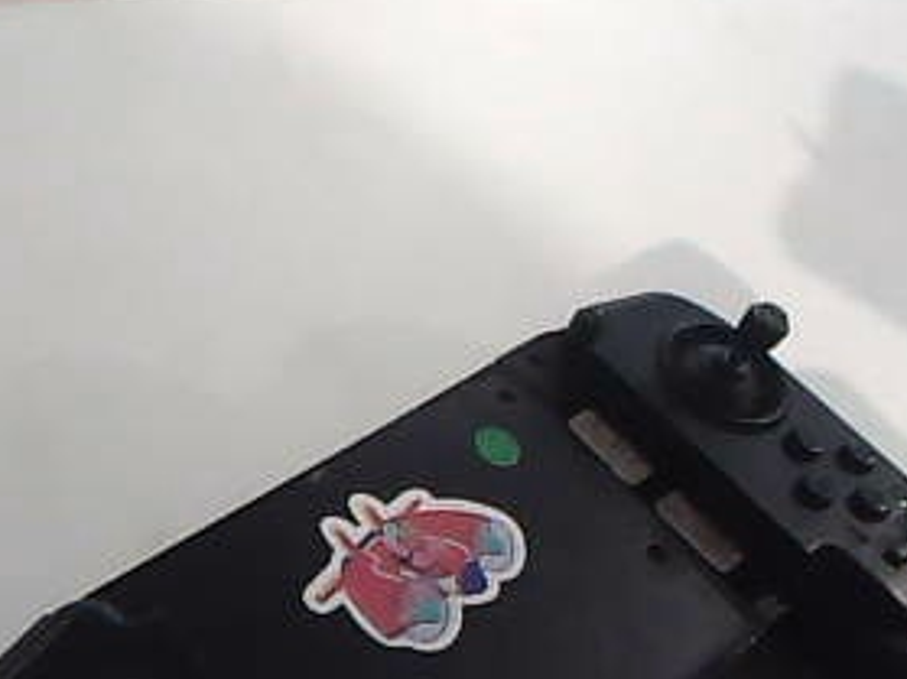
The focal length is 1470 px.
Q1. For my lab report, what is the width of the red cartoon sticker?
A1. 3.5 cm

Q2. Range to the red cartoon sticker?
A2. 29.6 cm

